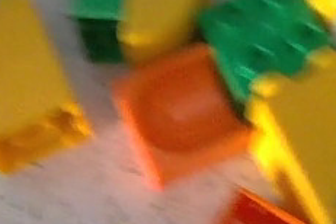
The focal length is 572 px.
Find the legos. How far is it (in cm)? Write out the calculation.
Pixel: (287, 70)
Edge pixels: (217, 64), (309, 6)
Span in the image = sqrt((309 - 217)**2 + (64 - 6)**2) = 109 px
True span ~ 3.2 cm
Distance from the camera = focal length * true span / span in the image = 572 * 3.2 / 109 = 16.8 cm
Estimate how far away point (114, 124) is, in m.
0.183
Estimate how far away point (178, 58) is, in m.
0.168
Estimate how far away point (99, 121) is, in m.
0.184
